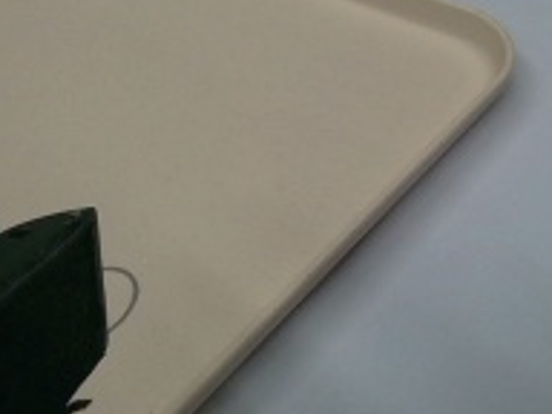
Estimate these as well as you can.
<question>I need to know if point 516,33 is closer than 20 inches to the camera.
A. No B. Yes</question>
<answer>B</answer>
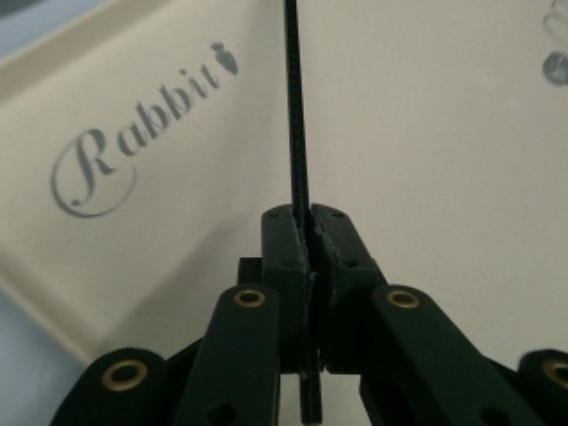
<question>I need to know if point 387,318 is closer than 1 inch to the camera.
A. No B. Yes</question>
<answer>A</answer>
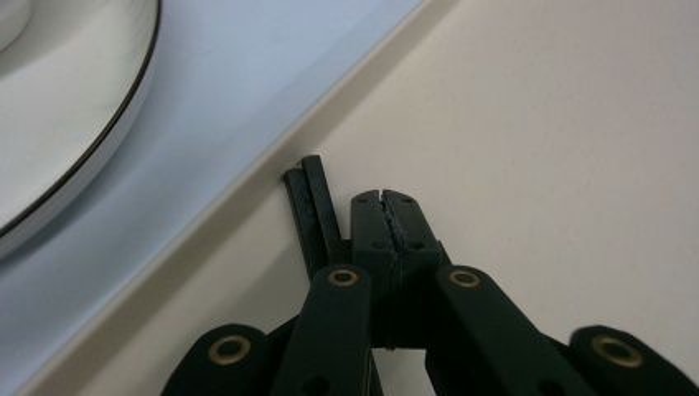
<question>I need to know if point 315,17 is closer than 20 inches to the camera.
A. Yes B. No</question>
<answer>A</answer>
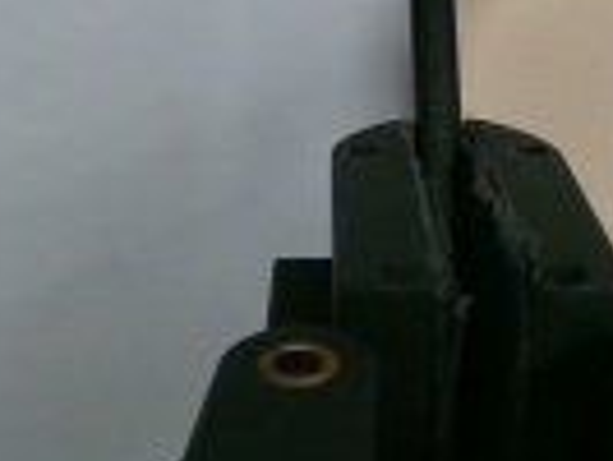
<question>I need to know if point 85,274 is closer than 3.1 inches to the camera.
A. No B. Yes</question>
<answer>A</answer>
